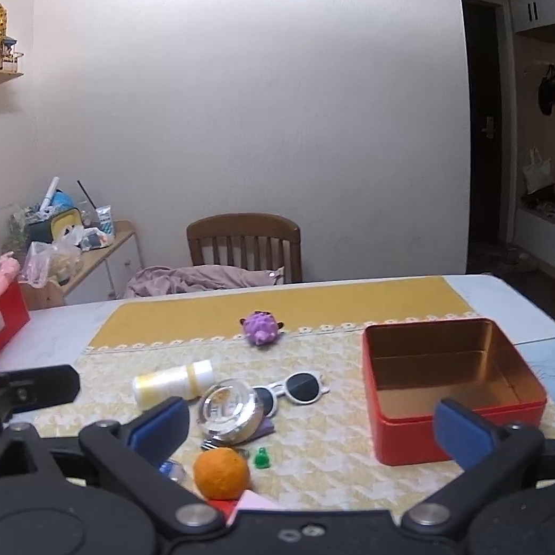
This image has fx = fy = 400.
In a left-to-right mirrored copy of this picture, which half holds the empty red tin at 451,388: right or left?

Left

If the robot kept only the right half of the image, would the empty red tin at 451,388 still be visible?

Yes

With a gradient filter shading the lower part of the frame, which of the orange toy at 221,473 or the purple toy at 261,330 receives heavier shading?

The orange toy

